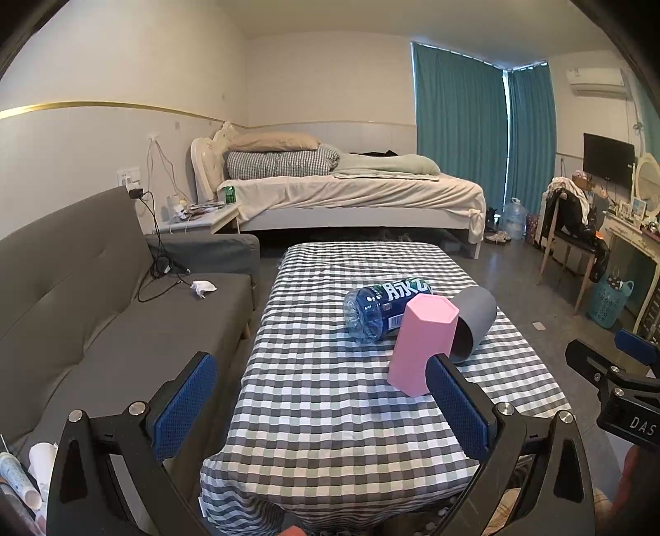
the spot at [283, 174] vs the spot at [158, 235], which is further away The spot at [283, 174]
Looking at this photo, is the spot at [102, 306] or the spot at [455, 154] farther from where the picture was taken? The spot at [455, 154]
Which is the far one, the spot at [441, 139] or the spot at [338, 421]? The spot at [441, 139]
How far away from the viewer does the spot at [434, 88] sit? 2.37 m
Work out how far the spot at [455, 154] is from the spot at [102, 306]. 3.84 m
